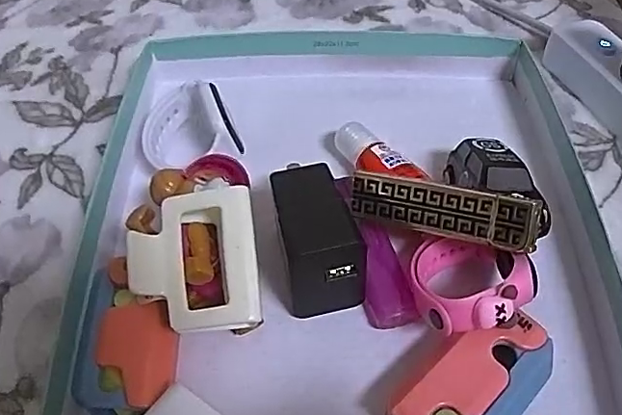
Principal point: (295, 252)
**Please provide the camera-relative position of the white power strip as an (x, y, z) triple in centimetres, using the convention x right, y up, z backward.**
[17.5, 12.3, -31.1]

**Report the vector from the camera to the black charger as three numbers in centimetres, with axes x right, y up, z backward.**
[0.3, 1.8, -22.1]

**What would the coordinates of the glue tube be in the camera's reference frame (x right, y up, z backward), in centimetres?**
[3.4, 6.1, -27.3]

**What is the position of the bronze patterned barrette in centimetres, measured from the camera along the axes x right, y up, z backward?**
[5.4, 3.0, -22.7]

